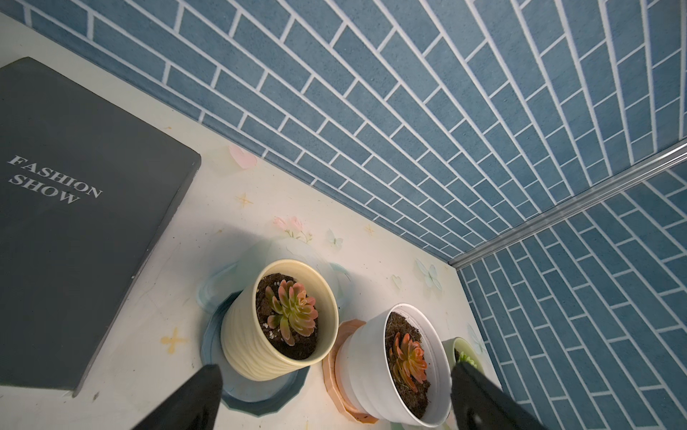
### Along the approach direction, how far is the white pot at <363, 375> past the fingertips? Roughly is fine.
119 mm

### how far is the hand from the grey-blue saucer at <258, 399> at the finger tips
Roughly is fine.
240 mm

### Compute the distance from the fingertips to the grey book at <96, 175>. Roughly is fine.
316 mm

### Distance from the end of the fingers to the succulent at <294, 306>, please. Roughly is fine.
166 mm

